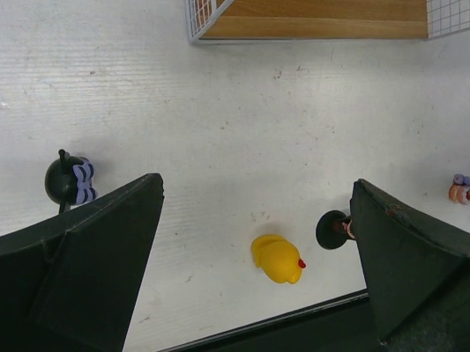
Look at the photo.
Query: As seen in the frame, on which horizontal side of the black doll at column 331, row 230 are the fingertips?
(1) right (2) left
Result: (2)
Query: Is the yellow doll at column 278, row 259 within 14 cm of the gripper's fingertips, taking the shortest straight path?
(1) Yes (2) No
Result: (2)
